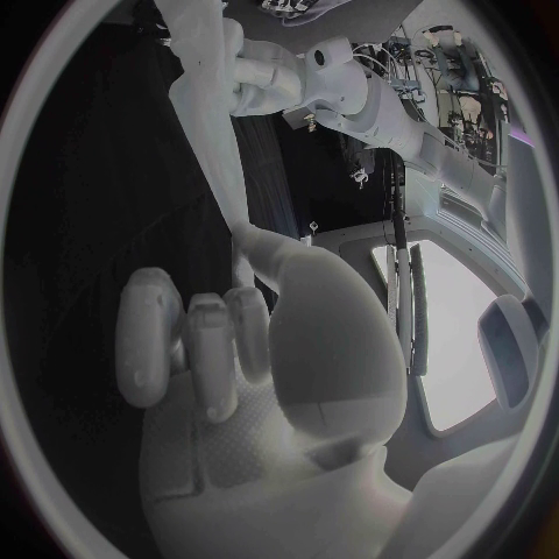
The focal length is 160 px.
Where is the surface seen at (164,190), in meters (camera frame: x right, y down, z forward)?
(-0.396, -0.256, 0.449)

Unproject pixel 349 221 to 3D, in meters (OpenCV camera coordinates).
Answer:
(1.250, -0.767, 2.387)

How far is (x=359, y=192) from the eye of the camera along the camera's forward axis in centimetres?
205.1

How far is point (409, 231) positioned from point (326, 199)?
4.894 feet

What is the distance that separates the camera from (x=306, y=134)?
182.2 cm

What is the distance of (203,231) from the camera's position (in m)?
0.663

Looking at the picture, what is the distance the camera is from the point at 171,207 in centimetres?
48.7

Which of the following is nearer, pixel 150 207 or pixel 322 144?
pixel 150 207

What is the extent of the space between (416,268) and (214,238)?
85.9 cm

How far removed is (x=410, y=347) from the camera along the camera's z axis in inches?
13.26

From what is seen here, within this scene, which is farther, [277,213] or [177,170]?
[277,213]

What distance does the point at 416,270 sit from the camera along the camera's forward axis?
407 millimetres

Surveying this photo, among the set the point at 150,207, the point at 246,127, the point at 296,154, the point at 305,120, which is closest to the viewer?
the point at 150,207

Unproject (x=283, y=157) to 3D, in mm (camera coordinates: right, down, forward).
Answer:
(127, -1444, 2072)

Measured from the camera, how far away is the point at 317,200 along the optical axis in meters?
2.351

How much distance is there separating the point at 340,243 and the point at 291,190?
102.1 centimetres

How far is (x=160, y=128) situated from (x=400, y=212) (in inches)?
38.55

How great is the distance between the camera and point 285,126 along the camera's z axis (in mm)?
1818

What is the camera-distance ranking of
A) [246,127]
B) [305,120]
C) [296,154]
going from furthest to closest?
1. [296,154]
2. [305,120]
3. [246,127]

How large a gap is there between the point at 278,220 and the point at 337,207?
3.947 ft

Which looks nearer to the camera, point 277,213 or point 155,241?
point 155,241

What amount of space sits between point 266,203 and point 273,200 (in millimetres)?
200

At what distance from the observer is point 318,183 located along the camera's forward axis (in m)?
2.179
